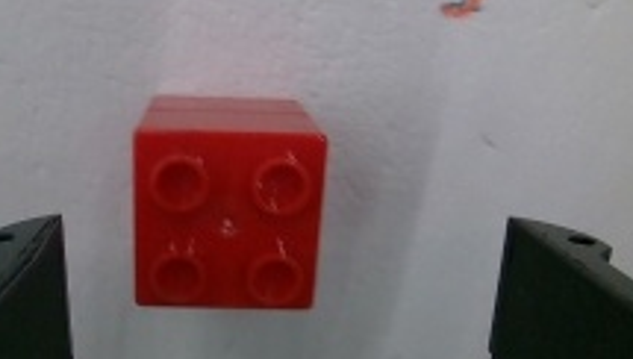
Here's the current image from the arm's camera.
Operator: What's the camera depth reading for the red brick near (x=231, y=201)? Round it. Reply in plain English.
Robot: 11 cm from the camera.
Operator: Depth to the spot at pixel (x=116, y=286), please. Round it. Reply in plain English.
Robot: Close to 15 cm.
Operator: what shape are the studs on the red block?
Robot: The studs are round.
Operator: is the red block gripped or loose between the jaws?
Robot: loose, not gripped
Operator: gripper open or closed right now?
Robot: The gripper is open.
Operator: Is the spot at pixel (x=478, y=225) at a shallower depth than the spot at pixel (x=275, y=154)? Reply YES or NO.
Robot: NO
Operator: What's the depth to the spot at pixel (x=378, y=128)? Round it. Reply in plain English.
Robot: 15 cm or so.
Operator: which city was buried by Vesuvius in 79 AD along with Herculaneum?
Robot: Pompeii
